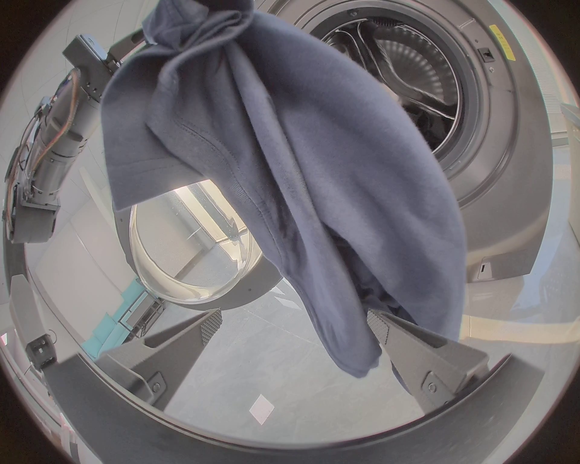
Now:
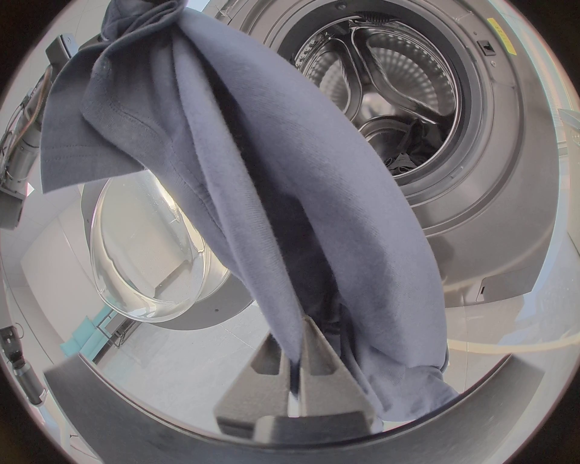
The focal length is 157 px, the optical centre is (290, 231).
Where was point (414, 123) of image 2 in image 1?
[420, 114]
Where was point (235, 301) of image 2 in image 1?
[265, 281]
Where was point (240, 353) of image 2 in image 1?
[264, 331]
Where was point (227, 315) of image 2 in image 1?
[259, 294]
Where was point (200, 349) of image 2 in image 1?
[224, 331]
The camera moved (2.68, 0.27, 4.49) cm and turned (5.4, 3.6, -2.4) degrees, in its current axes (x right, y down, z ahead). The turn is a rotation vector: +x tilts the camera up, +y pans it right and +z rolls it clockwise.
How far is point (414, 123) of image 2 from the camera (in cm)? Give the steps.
Match in image 1: (420, 114)
Lens distortion: too large to triangulate
Depth ≈ 24.6 cm
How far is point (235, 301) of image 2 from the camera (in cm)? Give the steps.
Match in image 1: (265, 281)
Lens distortion: too large to triangulate
Depth ≈ 29.1 cm
